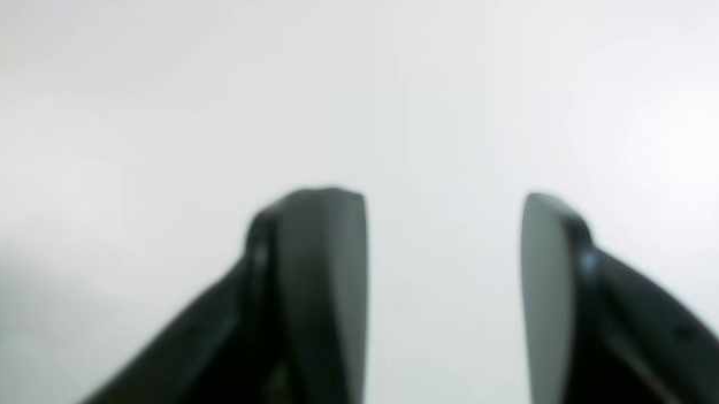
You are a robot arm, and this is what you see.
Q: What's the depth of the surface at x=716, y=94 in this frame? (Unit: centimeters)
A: I'd say 23.1 cm.
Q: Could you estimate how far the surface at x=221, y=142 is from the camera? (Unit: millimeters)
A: Close to 266 mm.
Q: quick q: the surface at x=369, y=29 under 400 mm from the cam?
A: Yes.
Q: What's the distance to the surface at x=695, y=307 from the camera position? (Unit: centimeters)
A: Maybe 20.4 cm.
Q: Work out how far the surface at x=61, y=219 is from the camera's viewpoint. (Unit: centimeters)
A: The depth is 26.7 cm.
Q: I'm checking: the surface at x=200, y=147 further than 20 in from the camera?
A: No.
